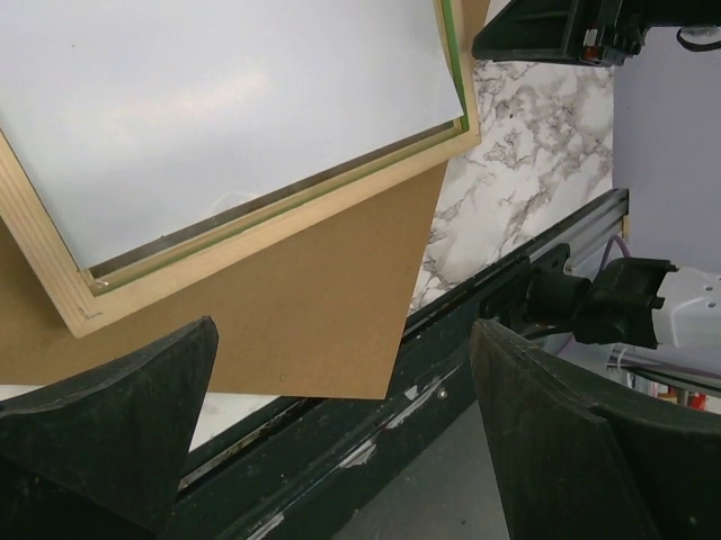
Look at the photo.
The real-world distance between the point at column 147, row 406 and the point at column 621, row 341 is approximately 0.450 m.
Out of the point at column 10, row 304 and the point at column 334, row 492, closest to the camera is the point at column 10, row 304.
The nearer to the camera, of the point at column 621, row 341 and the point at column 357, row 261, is the point at column 357, row 261.
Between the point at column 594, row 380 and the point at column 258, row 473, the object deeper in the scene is the point at column 258, row 473.
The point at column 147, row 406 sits 0.100 m from the camera.
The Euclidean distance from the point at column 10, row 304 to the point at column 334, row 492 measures 0.272 m.
